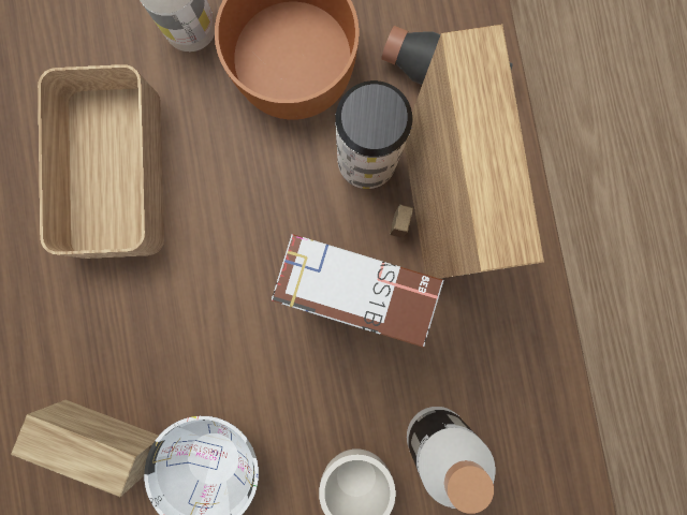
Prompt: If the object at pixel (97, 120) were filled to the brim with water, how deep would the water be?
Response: roughly 2 in

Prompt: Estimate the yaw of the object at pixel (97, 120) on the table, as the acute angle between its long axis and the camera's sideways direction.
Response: roughly 87 degrees

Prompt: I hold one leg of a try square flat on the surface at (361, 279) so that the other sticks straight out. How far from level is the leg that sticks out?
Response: roughly 90 degrees

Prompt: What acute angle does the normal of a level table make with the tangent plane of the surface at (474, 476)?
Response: roughly 90 degrees

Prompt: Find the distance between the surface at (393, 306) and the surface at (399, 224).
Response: roughly 5 in

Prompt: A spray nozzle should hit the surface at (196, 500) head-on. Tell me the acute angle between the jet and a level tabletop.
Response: roughly 29 degrees

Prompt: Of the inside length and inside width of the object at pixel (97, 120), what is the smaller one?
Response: roughly 3 in

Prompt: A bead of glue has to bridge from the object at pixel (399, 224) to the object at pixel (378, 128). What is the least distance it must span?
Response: roughly 1 in

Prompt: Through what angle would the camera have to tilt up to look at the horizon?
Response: roughly 86 degrees

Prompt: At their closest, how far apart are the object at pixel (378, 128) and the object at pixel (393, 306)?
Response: roughly 3 in

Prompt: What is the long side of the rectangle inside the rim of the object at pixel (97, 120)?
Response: roughly 6 in

